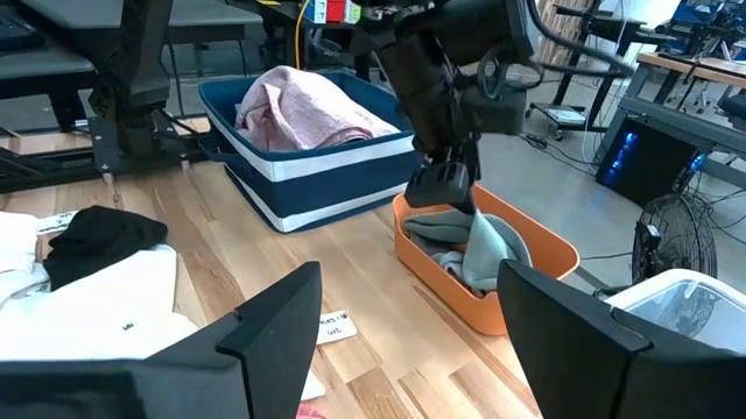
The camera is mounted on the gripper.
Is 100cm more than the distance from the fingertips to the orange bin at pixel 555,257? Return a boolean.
True
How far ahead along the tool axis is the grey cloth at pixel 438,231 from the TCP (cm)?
32.4cm
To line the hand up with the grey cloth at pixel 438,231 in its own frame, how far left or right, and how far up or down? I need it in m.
Right by 0.059m and down by 0.127m
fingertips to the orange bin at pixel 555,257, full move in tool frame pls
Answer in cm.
Right by 19.7cm, down by 15.4cm and forward by 30.5cm
